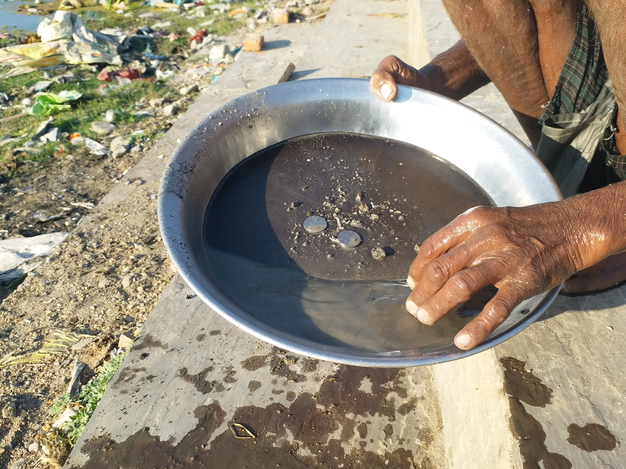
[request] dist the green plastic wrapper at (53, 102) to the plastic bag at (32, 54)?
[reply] 41 cm.
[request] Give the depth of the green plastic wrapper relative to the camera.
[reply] 151 cm.
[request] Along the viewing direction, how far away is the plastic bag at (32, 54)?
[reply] 180 cm.
